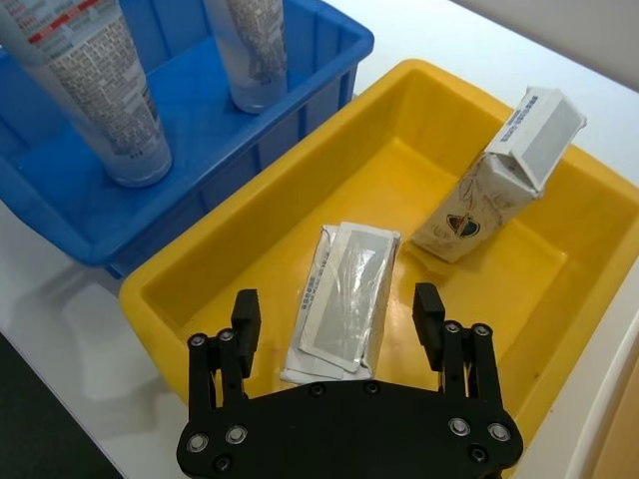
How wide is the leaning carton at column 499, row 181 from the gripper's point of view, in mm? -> It measures about 32 millimeters.
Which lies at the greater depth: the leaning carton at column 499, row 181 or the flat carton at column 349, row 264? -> It would be the leaning carton.
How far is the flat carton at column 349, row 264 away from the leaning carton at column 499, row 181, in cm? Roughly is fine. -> It comes to 9 centimeters.
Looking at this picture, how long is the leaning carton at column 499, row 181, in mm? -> It's about 113 millimeters long.
